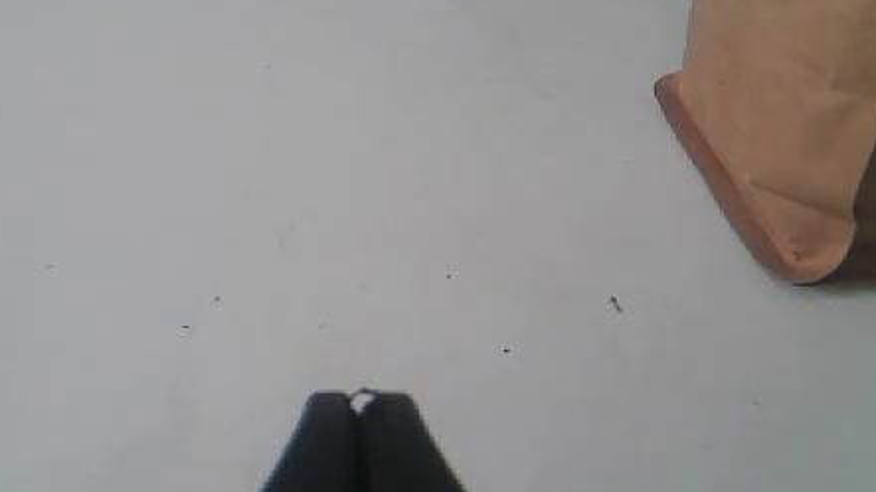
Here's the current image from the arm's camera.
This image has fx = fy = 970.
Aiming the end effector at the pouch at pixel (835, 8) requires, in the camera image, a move up.
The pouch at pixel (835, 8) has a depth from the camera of 10.8 inches.
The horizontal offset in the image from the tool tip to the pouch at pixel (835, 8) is 5.3 inches to the right.
